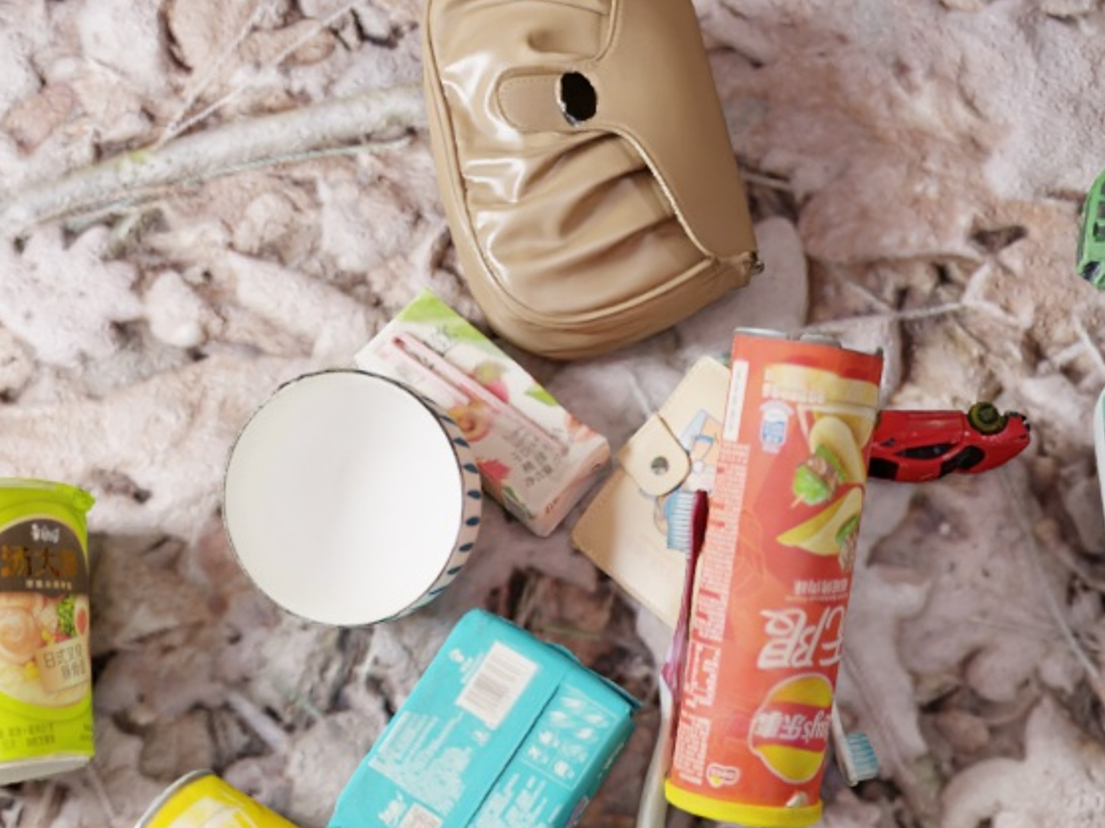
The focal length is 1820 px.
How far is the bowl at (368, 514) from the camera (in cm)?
83.8
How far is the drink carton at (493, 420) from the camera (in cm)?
87.5
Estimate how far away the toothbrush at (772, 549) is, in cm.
87.3
